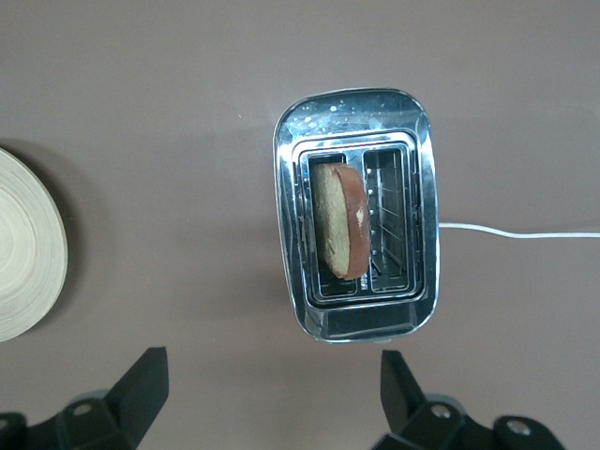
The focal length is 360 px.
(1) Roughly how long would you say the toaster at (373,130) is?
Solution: 9.7 in
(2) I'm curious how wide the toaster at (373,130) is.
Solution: 6.1 in
